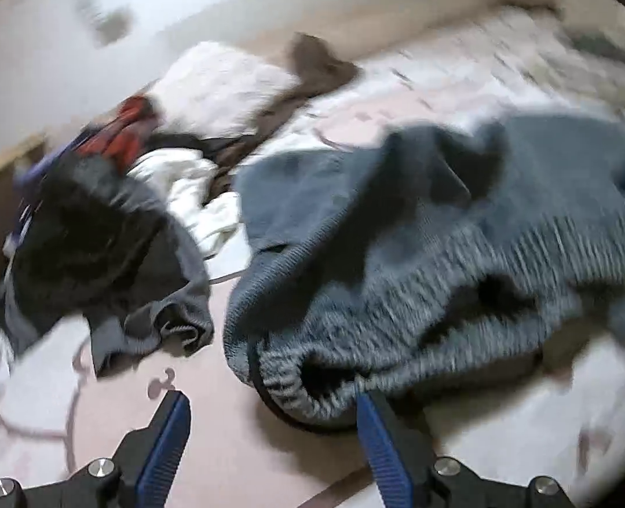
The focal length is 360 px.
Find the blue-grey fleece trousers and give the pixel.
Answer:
[477, 234]

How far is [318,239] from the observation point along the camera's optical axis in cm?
20.4

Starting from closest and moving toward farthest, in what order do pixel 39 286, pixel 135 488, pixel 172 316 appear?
pixel 135 488 < pixel 172 316 < pixel 39 286

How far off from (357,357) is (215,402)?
10.9 centimetres

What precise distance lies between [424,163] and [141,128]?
47.7 cm

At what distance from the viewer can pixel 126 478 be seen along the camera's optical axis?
6.1cm

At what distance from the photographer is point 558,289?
0.168 metres

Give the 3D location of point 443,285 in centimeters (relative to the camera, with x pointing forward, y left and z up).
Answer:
(17.3, -6.7, -1.4)

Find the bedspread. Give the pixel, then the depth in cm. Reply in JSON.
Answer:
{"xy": [236, 480], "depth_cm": 16.0}

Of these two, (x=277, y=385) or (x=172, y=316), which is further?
(x=172, y=316)

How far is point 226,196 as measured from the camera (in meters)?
0.500

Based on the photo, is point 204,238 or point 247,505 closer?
point 247,505

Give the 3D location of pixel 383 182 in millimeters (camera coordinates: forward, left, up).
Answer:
(222, -45, 46)

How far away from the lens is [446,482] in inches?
2.56

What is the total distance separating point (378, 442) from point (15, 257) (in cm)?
60.1

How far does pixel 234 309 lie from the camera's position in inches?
7.58

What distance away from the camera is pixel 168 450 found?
0.261 feet

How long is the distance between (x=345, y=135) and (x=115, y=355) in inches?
18.21

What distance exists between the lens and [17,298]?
0.414 meters
